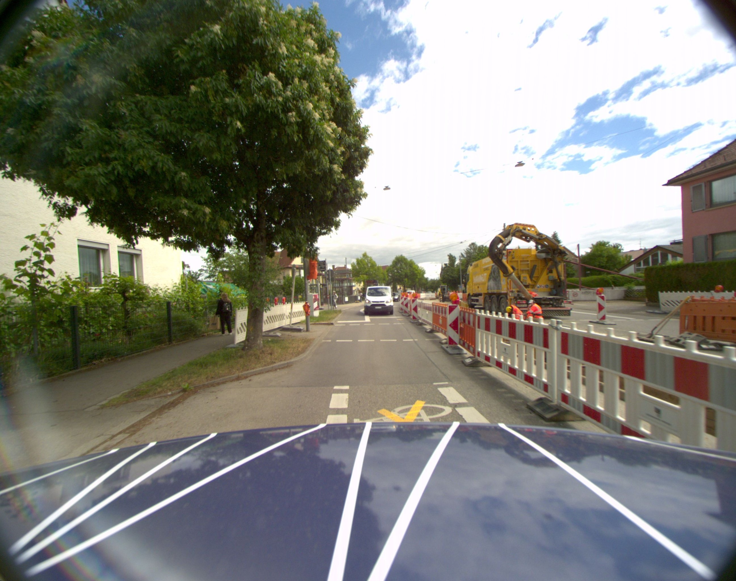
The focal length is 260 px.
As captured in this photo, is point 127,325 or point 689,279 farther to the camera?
point 689,279

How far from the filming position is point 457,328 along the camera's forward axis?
635 centimetres

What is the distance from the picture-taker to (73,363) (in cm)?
517

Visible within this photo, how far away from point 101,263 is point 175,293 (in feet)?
9.97

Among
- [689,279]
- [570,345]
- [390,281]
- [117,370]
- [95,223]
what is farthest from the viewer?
[390,281]

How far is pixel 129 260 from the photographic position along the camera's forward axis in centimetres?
1042

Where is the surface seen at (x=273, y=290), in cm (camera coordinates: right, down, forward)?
(-795, -27, 2146)

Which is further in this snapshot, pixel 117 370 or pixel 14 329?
pixel 14 329

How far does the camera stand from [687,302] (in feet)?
39.2

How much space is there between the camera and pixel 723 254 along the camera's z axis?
1366 centimetres

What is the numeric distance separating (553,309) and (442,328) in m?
7.89

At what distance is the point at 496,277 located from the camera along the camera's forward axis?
1530 centimetres

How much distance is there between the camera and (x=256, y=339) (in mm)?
5972

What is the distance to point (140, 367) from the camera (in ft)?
19.6

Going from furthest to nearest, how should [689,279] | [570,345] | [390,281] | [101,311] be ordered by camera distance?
[390,281] > [689,279] > [101,311] > [570,345]

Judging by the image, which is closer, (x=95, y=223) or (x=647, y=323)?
(x=95, y=223)

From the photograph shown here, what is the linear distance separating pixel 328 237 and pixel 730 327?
1049 centimetres

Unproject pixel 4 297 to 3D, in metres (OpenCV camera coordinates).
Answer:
(-9.25, 0.09, 6.55)

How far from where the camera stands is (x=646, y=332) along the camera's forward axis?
9.94 m

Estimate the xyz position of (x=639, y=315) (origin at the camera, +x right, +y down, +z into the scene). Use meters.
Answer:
(15.10, 1.26, 14.43)

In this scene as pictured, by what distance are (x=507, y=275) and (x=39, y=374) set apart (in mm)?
14014

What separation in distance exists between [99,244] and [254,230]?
721cm

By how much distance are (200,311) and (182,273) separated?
2492 mm
